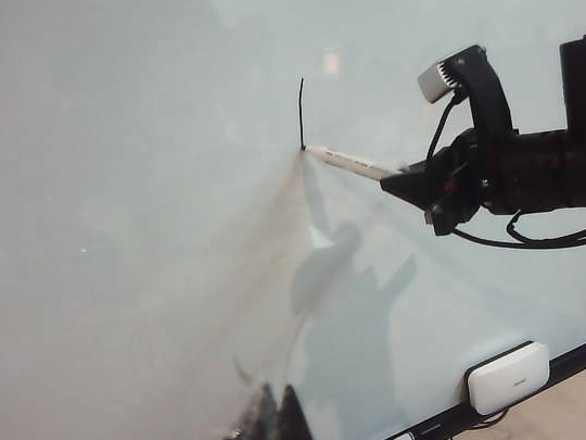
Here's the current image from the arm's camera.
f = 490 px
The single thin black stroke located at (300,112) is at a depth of nineteen inches.
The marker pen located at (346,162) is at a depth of nineteen inches.
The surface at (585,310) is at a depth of twenty-eight inches.
